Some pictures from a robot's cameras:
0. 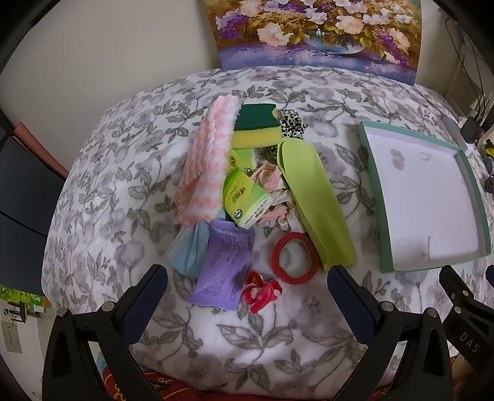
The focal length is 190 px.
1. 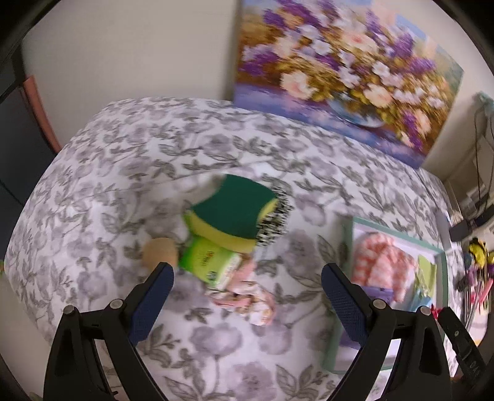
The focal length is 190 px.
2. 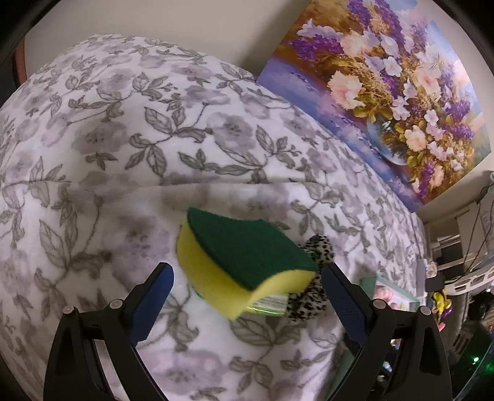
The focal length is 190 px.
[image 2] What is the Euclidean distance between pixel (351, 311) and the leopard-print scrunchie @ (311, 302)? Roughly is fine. 91 millimetres
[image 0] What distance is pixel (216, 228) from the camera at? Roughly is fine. 192 millimetres
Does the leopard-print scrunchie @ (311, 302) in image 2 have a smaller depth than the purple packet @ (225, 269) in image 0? Yep
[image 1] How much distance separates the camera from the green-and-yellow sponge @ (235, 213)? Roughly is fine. 199 millimetres
